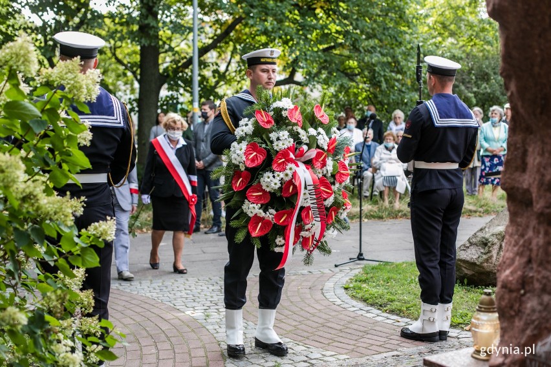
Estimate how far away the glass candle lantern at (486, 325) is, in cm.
318.2
